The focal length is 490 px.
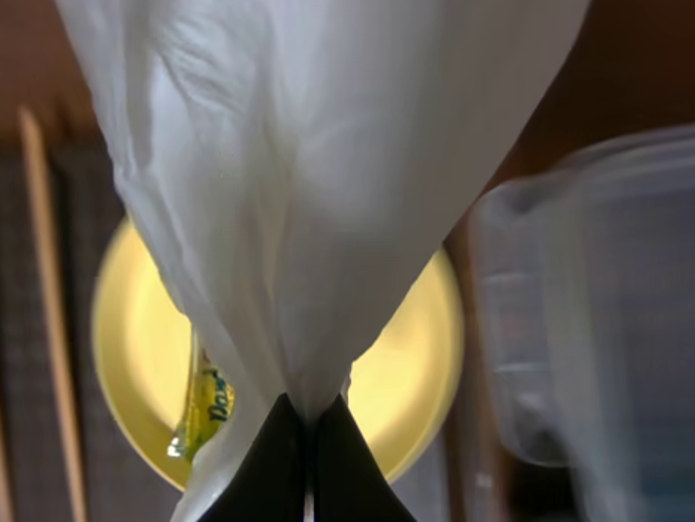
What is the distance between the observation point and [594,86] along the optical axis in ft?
0.832

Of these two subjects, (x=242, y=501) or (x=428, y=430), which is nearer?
(x=242, y=501)

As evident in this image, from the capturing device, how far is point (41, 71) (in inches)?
10.71

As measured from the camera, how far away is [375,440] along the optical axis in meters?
0.253

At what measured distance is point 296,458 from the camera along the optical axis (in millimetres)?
70

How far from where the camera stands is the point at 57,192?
268 mm

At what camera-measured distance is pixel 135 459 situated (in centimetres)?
26.6

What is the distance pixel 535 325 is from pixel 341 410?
7.49 inches

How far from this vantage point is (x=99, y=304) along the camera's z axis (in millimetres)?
246

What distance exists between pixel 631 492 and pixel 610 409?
4.2 centimetres

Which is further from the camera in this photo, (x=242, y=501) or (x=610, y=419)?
(x=610, y=419)

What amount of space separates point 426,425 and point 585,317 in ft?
0.314

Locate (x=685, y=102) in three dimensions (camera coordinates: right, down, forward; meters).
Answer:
(0.165, -0.078, 0.251)

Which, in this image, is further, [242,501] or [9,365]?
[9,365]

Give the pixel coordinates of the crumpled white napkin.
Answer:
(308, 186)

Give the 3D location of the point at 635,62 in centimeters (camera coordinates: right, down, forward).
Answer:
(14.3, -9.9, 25.3)

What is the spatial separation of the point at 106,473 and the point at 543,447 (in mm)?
238

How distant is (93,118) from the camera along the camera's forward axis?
269mm
